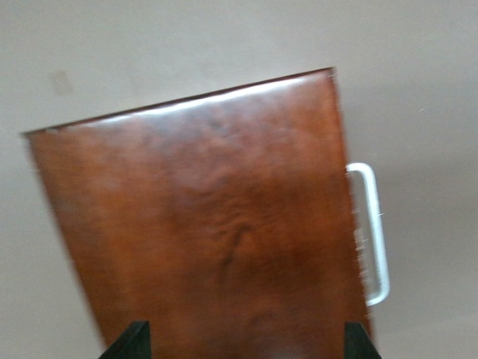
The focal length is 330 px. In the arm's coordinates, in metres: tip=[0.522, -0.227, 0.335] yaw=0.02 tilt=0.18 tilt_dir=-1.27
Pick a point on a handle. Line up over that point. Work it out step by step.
Handle: pixel (376, 236)
Going straight down, the gripper lands at: (249, 235)
Gap right in the image ≈ 0.195 m
Gap up in the image ≈ -0.084 m
Image right, in the arm's axes = (cos(yaw), sin(yaw)) = (cos(0.02), sin(0.02)) = (1.000, 0.020)
Image up, in the arm's axes = (-sin(yaw), cos(yaw)) = (-0.020, 1.000)
Move = gap right × image right + gap up × image up = 0.195 × (1.000, 0.020) + (-0.084) × (-0.020, 1.000) = (0.197, -0.080) m
Target = tip + move = (0.522, -0.227) + (0.197, -0.080) = (0.719, -0.307) m
Distance to move = √(0.197² + (-0.080)²) = 0.213 m
Lined up before moving (within 0.02 m)? 0.213 ≥ 0.02, so no
